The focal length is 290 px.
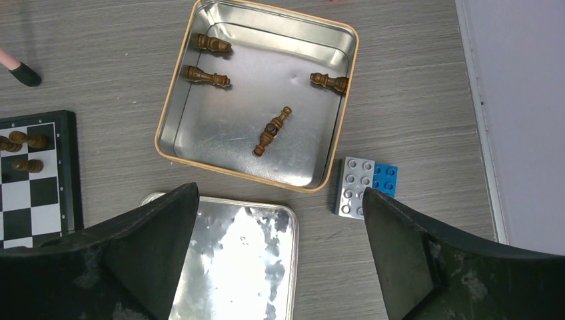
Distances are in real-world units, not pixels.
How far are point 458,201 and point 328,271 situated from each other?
176 mm

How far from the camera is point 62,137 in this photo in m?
0.34

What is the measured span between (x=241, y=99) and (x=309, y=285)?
0.767ft

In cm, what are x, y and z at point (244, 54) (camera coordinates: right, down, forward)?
(-5.0, -13.3, 35.9)

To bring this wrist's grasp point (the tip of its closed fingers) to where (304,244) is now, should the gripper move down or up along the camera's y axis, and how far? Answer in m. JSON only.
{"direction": "down", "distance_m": 0.080}

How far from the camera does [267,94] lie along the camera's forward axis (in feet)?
1.16

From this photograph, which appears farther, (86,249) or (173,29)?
(173,29)

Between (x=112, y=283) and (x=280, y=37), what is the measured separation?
337mm

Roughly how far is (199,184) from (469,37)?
0.39 meters

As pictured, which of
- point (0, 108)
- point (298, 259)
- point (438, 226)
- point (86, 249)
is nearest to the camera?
point (86, 249)

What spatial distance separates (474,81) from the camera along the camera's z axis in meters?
0.36

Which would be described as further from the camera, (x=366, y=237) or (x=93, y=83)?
(x=93, y=83)

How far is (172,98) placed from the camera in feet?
1.02

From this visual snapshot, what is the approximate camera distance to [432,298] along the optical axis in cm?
8.1

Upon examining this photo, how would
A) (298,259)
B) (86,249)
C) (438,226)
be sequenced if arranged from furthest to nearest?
1. (298,259)
2. (438,226)
3. (86,249)

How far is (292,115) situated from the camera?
35.0 cm

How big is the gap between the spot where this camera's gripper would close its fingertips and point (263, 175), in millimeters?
194

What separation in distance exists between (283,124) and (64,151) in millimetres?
259

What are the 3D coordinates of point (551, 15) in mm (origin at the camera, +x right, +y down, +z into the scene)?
(254, -138, 272)

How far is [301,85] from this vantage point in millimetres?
354

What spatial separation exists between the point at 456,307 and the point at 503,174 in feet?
1.16

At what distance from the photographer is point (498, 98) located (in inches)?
13.54

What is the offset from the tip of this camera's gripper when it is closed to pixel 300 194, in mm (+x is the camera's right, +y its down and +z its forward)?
(22, 23, 192)

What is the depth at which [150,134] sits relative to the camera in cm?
35.1

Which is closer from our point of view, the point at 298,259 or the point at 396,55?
the point at 298,259

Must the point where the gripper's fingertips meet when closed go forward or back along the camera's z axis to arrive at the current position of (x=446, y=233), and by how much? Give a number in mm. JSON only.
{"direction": "back", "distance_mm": 63}

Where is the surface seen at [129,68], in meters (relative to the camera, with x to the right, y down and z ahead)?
(-0.195, -0.117, 0.361)
